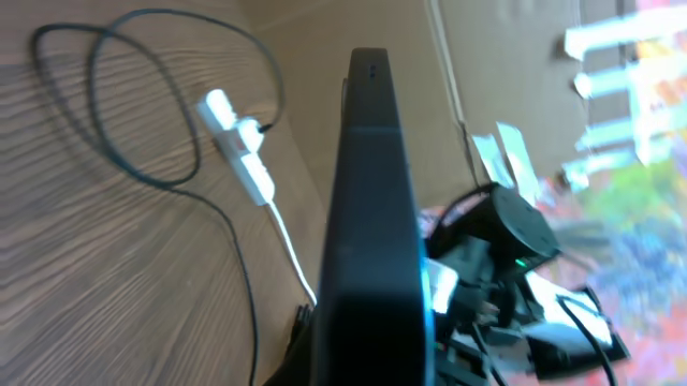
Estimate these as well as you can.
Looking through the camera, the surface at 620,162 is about 90.0 cm away.
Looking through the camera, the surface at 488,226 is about 23.4 cm away.
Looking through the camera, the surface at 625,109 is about 85.2 cm away.
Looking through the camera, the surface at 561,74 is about 83.0 cm away.
